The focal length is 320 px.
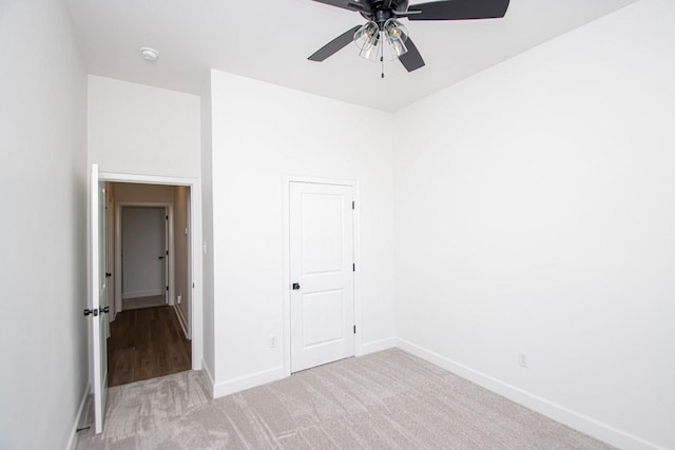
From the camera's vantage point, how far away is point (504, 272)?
9.37 ft

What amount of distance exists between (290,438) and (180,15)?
3.04 meters

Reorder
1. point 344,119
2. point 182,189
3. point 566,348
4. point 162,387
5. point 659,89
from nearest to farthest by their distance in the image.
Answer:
point 659,89
point 566,348
point 162,387
point 344,119
point 182,189

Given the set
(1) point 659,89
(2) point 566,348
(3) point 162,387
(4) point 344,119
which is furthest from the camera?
(4) point 344,119

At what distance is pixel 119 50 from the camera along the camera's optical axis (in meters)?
2.56

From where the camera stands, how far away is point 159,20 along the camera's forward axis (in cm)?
222

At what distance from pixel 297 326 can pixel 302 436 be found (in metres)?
1.19

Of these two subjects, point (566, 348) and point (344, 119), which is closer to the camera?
point (566, 348)

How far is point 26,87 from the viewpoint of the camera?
1.43m

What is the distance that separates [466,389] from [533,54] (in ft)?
9.71

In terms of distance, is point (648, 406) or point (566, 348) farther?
point (566, 348)

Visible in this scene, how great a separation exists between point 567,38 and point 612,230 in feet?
4.80

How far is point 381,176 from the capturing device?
4023 mm

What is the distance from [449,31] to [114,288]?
21.1 ft

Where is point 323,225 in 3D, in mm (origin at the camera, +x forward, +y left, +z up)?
(3598, 160, 0)

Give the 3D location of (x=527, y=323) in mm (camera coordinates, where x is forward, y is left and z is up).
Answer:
(2680, -1592, -820)

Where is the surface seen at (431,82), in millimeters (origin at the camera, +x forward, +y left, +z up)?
(3230, -952, 1435)

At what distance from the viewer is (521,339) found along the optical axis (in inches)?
107

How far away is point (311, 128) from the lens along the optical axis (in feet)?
11.5

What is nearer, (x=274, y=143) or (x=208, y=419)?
(x=208, y=419)

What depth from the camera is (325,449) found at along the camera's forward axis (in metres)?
2.19

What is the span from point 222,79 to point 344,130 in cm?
140

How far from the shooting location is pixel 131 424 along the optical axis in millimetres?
2475
